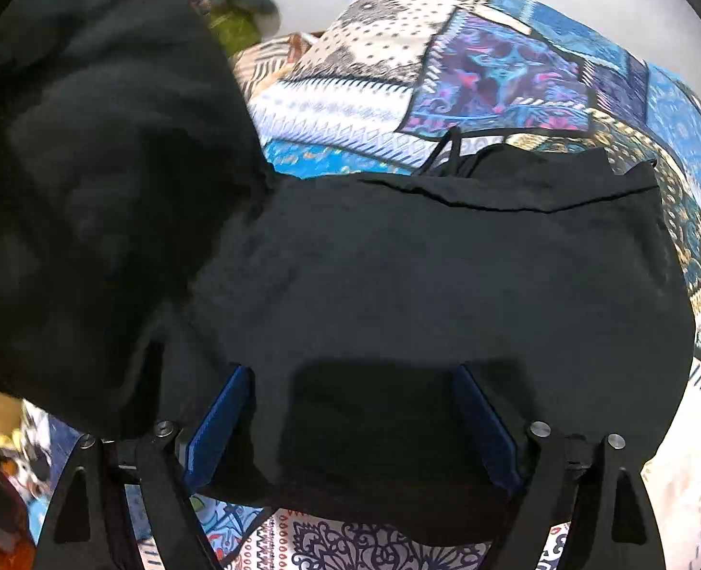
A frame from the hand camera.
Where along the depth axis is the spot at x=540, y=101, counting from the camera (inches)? About 7.1 in
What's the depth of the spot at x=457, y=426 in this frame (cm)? About 9.3 cm
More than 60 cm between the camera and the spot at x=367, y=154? No
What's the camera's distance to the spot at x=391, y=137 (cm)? About 27.7 cm
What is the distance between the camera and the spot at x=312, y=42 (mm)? About 564 mm
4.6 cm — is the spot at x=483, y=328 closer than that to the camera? No
